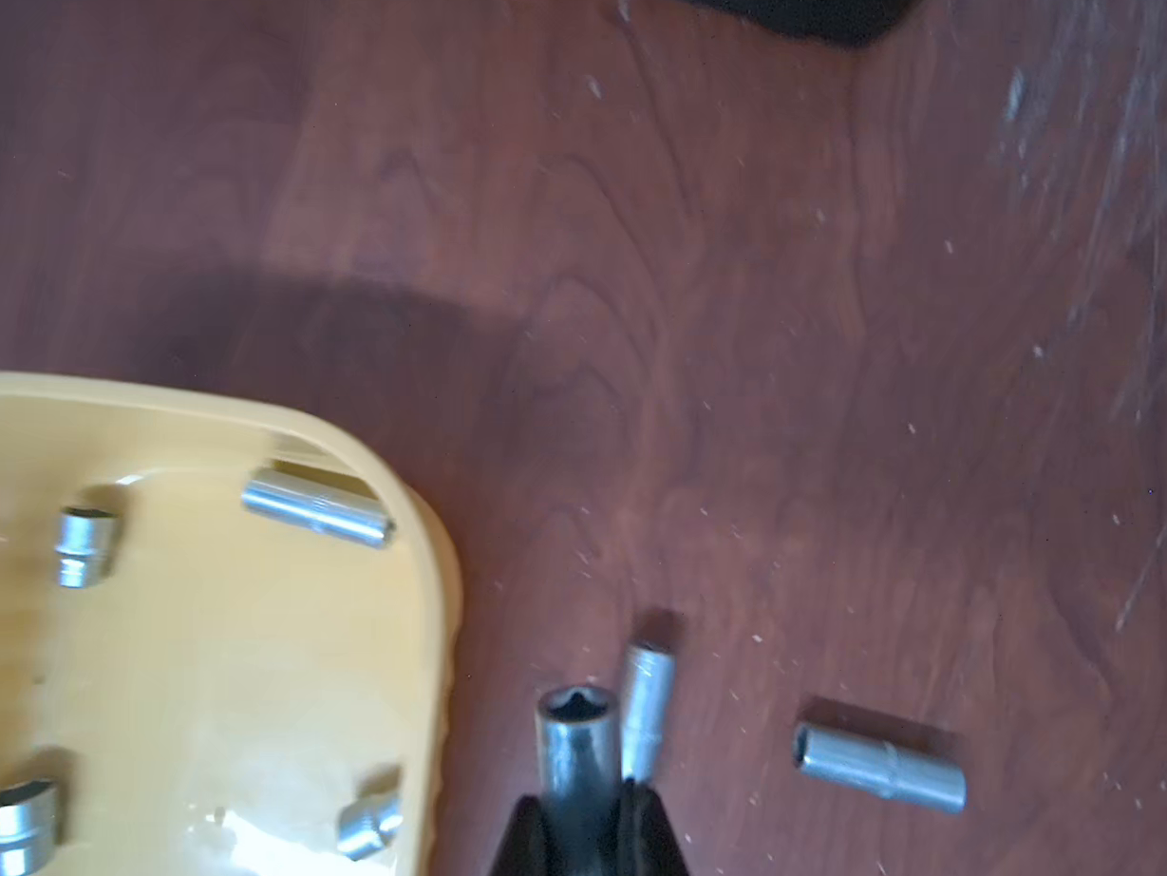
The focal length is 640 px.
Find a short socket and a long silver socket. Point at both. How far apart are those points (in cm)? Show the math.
Short socket: at (26, 809), depth ≈ 20.3 cm
Long silver socket: at (861, 762), depth ≈ 19.4 cm
Gap across the image ≈ 26.2 cm
Depth gap = 20.3 - 19.4 = 0.9 cm
Straight-line distance = sqrt(gap across the image^2 + depth gap^2) = sqrt(26.2^2 + 0.9^2) = 26.2 cm
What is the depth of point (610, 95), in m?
0.223
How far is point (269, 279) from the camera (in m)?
0.226
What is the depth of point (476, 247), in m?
0.223
